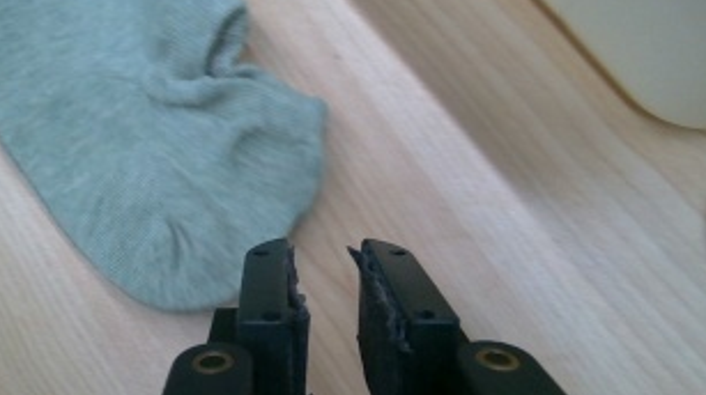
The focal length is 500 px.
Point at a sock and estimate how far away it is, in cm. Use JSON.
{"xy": [162, 141], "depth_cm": 15.3}
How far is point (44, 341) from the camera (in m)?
0.147
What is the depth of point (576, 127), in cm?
14.8
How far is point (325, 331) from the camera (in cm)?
14.3
